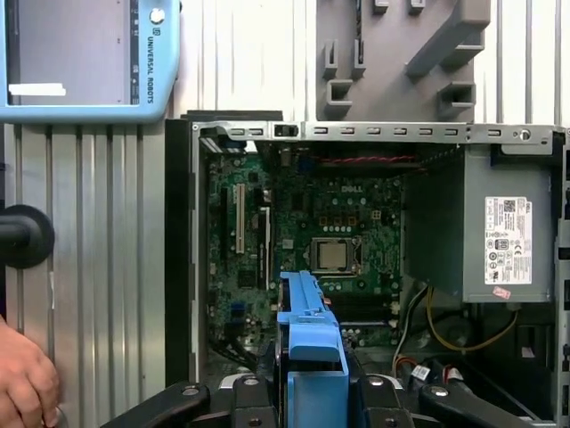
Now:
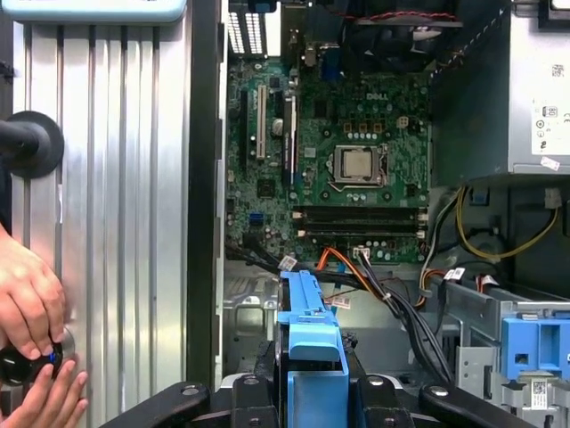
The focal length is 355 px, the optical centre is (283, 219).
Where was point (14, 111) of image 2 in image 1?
[6, 206]
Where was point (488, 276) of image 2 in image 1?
[454, 369]
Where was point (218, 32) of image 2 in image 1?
[189, 182]
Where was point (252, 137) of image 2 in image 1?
[232, 232]
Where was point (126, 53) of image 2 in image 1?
[111, 149]
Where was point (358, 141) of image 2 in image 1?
[333, 233]
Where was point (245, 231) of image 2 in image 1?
[227, 319]
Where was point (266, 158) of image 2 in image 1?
[246, 251]
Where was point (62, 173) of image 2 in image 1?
[53, 261]
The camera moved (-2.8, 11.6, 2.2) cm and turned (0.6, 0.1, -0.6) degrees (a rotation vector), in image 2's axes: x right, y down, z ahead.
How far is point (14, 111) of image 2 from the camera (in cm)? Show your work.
Same point in image 1: (6, 206)
Lens distortion: small
With the camera's turn undone = (6, 206) rotated by (-0.6, -0.1, 0.6) degrees = (5, 207)
Shift in y = 207 − 111 = 96 px
Pixels from centre = 207 − 219 = -12 px
Depth = (focal length × move down − pixels from centre × move ahead) ÷ shift = (355 × 11.6 − (-12) × 2.2) ÷ 96 = (4118 − (-26.4)) ÷ 96 = 4144.4 ÷ 96 = 43.2 cm
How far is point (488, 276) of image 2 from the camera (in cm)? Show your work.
Same point in image 1: (454, 369)
Lens distortion: small
With the camera's turn undone = (454, 369) rotated by (-0.6, -0.1, 0.6) degrees = (452, 375)
Shift in y = 375 − 276 = 99 px
Pixels from centre = 375 − 219 = 156 px
Depth = (focal length × move down − pixels from centre × move ahead) ÷ shift = (355 × 11.6 − 156 × 2.2) ÷ 99 = (4118 − 343.2) ÷ 99 = 3774.8 ÷ 99 = 38.1 cm
